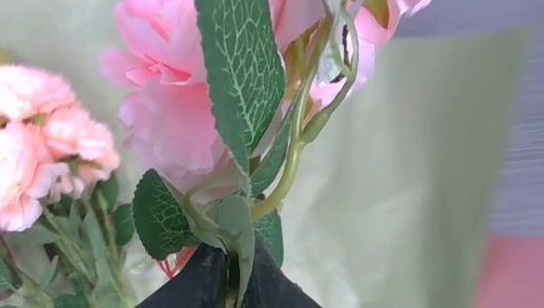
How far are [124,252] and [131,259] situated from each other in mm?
12

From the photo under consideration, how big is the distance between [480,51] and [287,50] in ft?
0.930

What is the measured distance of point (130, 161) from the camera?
0.382 m

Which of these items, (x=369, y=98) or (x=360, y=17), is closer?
(x=360, y=17)

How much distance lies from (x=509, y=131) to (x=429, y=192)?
81 mm

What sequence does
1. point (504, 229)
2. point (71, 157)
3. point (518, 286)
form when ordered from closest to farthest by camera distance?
point (518, 286) → point (71, 157) → point (504, 229)

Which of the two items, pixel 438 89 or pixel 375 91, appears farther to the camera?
pixel 375 91

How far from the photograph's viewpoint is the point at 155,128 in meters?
0.123

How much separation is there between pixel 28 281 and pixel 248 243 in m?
0.261

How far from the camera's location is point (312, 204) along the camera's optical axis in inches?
16.48

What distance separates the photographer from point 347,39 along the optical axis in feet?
0.430

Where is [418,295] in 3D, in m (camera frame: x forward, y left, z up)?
(0.379, -0.118, -0.115)

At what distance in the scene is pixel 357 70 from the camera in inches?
5.31

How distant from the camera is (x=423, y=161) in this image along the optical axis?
0.394 metres

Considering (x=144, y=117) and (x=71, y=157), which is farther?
(x=71, y=157)

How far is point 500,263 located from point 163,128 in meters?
0.295

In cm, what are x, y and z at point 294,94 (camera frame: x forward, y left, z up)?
(12.7, -0.6, 1.6)

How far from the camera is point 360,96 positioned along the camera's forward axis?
0.424 metres

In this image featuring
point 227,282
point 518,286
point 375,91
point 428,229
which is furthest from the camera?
point 375,91

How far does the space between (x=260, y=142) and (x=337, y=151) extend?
316 mm

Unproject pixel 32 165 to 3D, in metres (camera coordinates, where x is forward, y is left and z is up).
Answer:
(0.297, 0.158, -0.008)

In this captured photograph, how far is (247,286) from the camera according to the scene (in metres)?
0.100

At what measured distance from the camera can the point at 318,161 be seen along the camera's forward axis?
42.3cm
